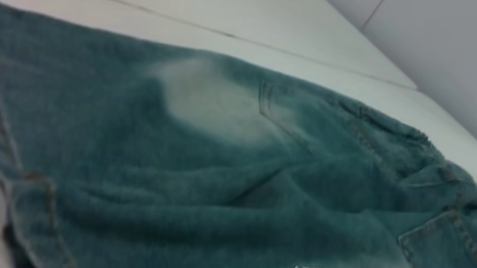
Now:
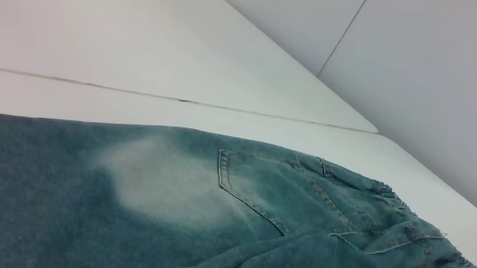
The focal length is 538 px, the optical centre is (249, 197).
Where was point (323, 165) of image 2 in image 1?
[361, 108]
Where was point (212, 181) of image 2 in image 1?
[254, 107]
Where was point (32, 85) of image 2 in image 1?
[89, 0]
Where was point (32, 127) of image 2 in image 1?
[89, 36]
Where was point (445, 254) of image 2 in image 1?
[476, 200]
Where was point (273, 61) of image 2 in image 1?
[316, 11]
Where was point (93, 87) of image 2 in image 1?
[144, 10]
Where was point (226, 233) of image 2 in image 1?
[265, 152]
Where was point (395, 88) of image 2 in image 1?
[438, 46]
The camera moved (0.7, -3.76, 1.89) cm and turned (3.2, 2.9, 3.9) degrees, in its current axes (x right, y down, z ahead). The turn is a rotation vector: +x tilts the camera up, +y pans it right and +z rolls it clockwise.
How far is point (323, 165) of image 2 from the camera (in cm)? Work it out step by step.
Match in image 1: (361, 108)
Lens distortion: small
With the camera's turn undone = (361, 108) rotated by (-3.2, -2.9, -3.9) degrees = (327, 133)
Parallax in y = 133 − 165 = -32 px
Pixels from centre = 133 − 197 = -64 px
Depth = (focal length × move down − pixels from centre × move ahead) / parallax = (538 × (-3.76) − (-64) × 1.89) / (-32) = (-2022.88 − (-120.96)) / (-32) = -1901.92 / (-32) = 59.4 cm
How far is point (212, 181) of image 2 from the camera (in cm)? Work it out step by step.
Match in image 1: (254, 107)
Lens distortion: small
With the camera's turn undone = (254, 107) rotated by (-3.2, -2.9, -3.9) degrees = (222, 138)
Parallax in y = 138 − 181 = -43 px
Pixels from centre = 138 − 197 = -59 px
Depth = (focal length × move down − pixels from centre × move ahead) / parallax = (538 × (-3.76) − (-59) × 1.89) / (-43) = (-2022.88 − (-111.51)) / (-43) = -1911.37 / (-43) = 44.5 cm
